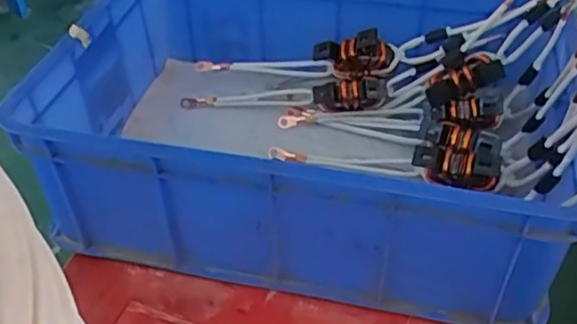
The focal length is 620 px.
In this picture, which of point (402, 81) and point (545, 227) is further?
point (402, 81)

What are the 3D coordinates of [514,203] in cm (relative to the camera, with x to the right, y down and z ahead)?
(19.5, 3.6, 53.3)

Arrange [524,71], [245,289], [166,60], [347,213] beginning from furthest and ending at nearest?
[166,60] > [524,71] > [245,289] > [347,213]

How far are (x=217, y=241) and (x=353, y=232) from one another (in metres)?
0.158

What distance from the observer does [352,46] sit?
0.858 meters

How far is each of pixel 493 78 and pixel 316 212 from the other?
357mm

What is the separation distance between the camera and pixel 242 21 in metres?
0.971

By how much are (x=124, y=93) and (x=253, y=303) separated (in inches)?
14.55

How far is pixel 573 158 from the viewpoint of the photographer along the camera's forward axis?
2.058ft

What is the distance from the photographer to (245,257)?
0.698 meters

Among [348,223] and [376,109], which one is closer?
[348,223]

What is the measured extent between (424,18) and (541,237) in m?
0.418

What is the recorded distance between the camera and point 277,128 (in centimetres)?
93.8

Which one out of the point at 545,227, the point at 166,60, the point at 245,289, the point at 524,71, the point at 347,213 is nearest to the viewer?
the point at 545,227

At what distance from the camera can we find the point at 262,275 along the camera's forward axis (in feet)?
2.342

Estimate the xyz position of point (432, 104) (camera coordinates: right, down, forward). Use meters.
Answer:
(0.196, -0.078, 0.839)

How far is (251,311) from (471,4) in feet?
1.622

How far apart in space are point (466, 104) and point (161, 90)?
482mm

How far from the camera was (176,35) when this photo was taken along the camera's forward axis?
3.302 feet

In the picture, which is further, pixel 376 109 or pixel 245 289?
pixel 376 109

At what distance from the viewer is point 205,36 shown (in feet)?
3.276

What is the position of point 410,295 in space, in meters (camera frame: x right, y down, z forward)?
(0.134, 0.147, 0.675)

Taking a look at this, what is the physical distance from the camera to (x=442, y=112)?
2.743 ft
